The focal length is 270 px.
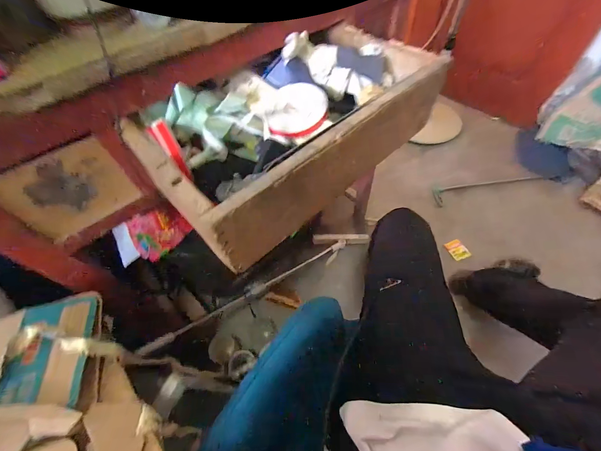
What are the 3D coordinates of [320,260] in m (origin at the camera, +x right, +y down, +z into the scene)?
(0.076, 0.131, 1.027)

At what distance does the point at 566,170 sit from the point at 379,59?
50.30 inches

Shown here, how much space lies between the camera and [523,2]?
1.164 m

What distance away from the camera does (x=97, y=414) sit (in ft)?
0.995

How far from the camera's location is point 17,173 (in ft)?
1.015

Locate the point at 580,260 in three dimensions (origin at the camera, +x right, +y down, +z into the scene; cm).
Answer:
(103.3, 13.0, 99.8)

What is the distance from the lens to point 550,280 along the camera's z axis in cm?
101.5

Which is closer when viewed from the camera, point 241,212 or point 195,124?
point 241,212

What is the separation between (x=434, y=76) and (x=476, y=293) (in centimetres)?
70.2

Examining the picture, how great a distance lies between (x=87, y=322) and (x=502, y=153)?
155.2 cm

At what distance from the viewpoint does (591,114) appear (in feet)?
3.499

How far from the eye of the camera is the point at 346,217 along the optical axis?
115.6cm

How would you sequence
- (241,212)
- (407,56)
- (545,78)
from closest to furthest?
(241,212) → (407,56) → (545,78)

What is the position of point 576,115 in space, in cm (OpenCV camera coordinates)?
(110.8, -44.1, 108.6)

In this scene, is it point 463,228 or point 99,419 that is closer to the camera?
point 99,419

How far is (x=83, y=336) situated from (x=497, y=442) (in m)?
0.509

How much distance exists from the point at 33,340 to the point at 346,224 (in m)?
0.984

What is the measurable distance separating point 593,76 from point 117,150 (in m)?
1.664

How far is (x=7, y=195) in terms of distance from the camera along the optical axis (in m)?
0.319

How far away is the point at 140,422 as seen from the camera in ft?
1.001

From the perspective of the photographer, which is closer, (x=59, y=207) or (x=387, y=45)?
(x=59, y=207)

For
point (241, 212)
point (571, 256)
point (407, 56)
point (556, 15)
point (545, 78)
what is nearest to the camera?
point (241, 212)

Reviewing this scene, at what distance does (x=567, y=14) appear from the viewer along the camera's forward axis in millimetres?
1086
